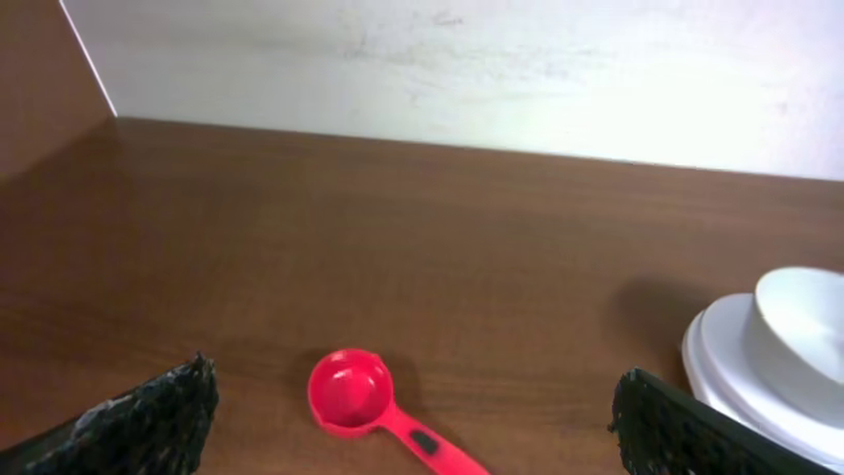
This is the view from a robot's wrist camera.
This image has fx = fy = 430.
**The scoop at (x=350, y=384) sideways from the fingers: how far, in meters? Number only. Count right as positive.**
-0.054

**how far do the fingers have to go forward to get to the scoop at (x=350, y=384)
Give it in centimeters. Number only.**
16.7

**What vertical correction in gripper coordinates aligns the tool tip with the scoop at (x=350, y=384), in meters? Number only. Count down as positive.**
0.165

